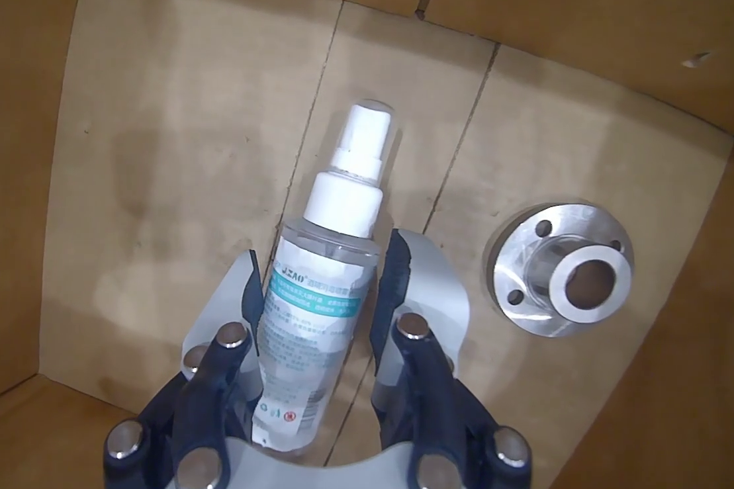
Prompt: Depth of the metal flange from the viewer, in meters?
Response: Depth: 0.126 m.

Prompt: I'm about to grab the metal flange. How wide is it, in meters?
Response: It measures about 0.060 m.

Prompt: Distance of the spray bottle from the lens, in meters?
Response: It's roughly 0.107 m from the lens.

